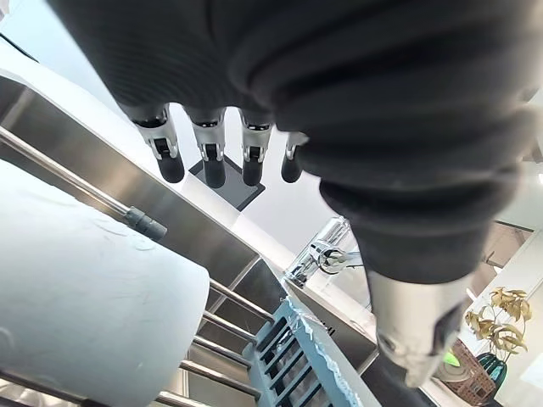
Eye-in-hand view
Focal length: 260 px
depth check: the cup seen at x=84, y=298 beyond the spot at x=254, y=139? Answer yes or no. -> No
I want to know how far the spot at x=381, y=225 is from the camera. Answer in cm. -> 6.6 centimeters
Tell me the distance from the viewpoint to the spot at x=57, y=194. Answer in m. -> 0.076 meters
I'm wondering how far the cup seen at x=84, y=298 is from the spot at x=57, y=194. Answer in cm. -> 3.3 centimeters
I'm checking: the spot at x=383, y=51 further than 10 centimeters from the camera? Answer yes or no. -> No
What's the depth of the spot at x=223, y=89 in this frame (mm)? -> 94 millimeters
